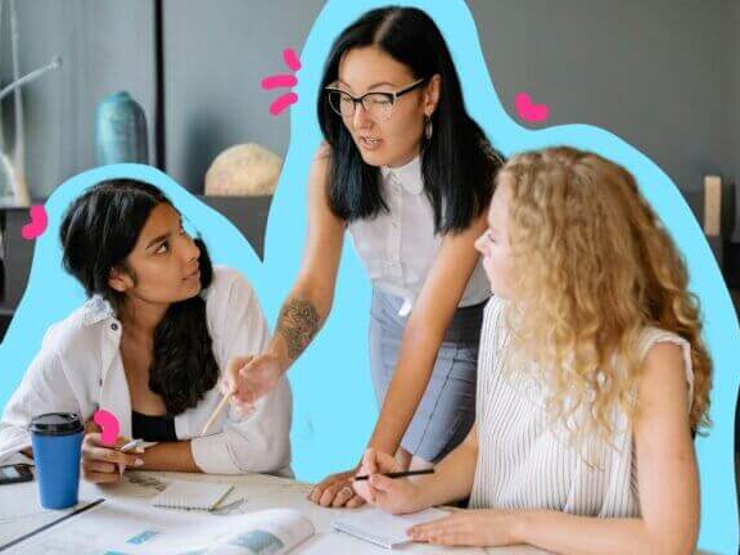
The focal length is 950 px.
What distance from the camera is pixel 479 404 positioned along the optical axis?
164cm

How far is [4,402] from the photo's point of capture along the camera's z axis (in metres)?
2.11

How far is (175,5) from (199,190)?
1.38 feet

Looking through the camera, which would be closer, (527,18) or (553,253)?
(553,253)

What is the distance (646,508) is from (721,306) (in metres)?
0.52

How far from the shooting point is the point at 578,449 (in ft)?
4.83

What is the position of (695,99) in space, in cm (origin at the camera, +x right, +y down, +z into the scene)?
(59, -32, 170)

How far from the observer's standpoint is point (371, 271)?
1918 mm

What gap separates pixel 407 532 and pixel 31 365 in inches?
41.3

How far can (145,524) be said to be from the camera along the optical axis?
150 centimetres

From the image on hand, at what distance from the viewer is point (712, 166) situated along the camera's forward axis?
1715mm

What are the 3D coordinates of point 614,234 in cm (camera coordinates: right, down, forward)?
(36, -6, 141)

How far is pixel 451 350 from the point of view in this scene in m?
1.83

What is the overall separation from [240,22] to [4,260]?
0.78m

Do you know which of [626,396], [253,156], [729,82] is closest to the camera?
[626,396]

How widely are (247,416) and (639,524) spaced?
86cm

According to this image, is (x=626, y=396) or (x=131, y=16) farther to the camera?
(x=131, y=16)

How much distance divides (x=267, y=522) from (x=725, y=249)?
0.94 meters

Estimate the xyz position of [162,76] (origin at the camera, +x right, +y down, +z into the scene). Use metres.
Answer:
(-0.47, -0.45, 2.12)

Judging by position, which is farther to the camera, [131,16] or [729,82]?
[131,16]

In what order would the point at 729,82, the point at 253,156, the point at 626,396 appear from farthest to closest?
the point at 253,156 > the point at 729,82 > the point at 626,396

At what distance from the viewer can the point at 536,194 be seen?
1.45 metres

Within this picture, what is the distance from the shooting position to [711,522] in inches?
68.7
